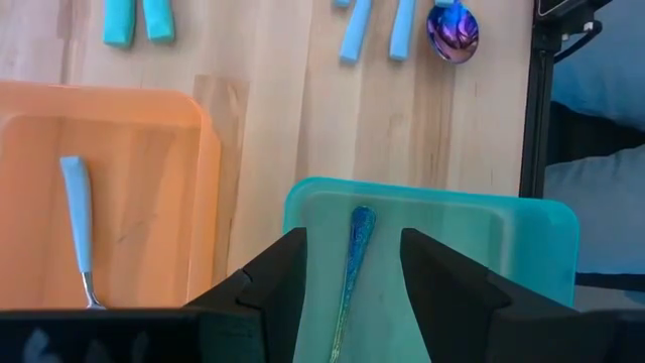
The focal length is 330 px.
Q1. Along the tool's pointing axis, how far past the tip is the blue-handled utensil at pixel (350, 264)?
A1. About 128 mm

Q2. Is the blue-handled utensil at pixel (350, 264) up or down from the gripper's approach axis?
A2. Down

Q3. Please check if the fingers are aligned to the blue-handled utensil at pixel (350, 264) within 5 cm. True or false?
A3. False

